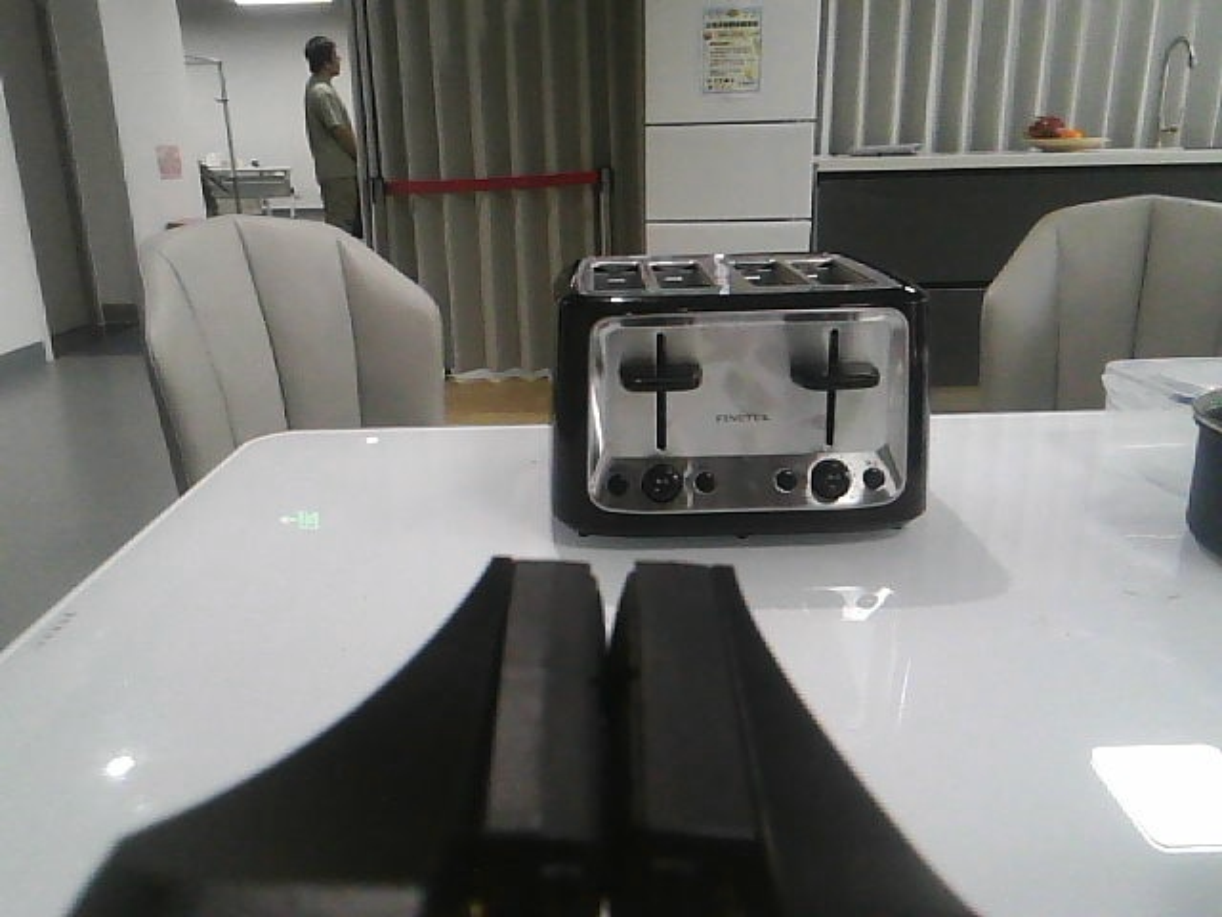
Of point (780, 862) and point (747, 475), point (747, 475) is lower.
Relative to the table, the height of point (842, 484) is 4.3cm.
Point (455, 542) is 0.0cm above the table.
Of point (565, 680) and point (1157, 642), point (1157, 642) is lower.
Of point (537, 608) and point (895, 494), point (895, 494) is lower.
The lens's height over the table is 27.0cm.
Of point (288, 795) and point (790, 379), point (790, 379) is lower.
